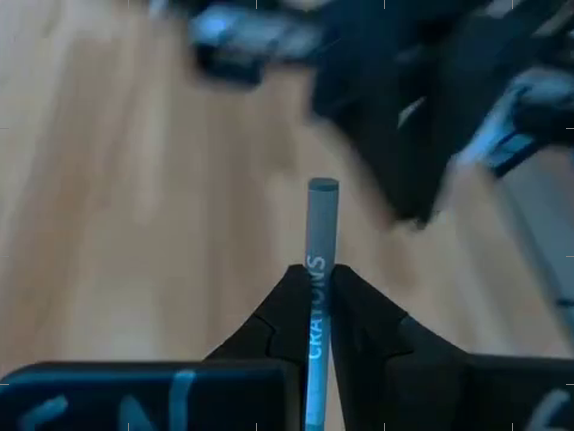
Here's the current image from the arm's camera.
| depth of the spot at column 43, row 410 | 3.6 centimetres |
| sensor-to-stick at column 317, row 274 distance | 9.6 centimetres |
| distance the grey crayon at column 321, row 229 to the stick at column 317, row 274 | 1.1 centimetres |
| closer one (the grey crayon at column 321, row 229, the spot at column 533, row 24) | The grey crayon at column 321, row 229 |
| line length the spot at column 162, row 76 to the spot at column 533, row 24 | 26.3 centimetres |
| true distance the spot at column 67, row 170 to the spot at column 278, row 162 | 15.7 centimetres |
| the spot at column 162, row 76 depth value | 32.1 centimetres |
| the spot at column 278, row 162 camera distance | 32.7 centimetres |
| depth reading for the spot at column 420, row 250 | 34.6 centimetres |
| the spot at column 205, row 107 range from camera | 32.4 centimetres |
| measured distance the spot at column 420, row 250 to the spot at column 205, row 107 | 22.5 centimetres |
